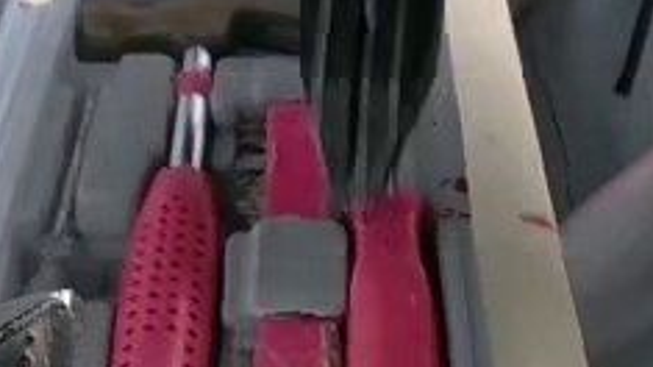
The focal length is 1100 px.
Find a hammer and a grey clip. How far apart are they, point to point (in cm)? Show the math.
Hammer: pixel (165, 296), depth ≈ 24.2 cm
Grey clip: pixel (287, 271), depth ≈ 24.7 cm
Difference across the image ≈ 2.7 cm
Depth difference = 24.7 - 24.2 = 0.5 cm
Straight-line distance = √(difference across the image² + depth difference²) = √(2.7² + 0.5²) = 2.7 cm
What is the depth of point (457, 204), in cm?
26.2
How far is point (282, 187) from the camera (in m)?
0.269
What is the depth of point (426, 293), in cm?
24.5
